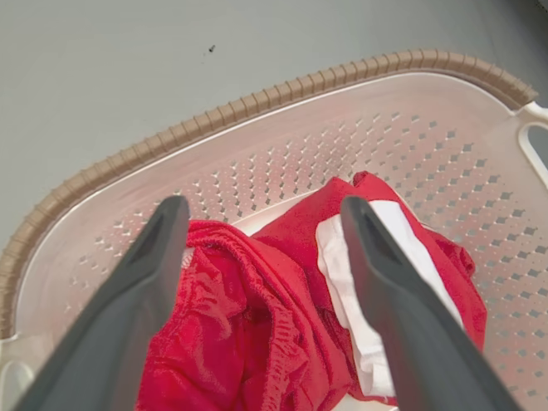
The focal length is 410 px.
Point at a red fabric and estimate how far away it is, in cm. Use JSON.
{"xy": [246, 325], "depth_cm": 22.0}
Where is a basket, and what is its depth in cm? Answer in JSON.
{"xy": [246, 105], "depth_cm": 20.3}
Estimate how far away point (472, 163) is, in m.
0.26
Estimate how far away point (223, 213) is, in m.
0.29
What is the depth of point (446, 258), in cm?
28.5
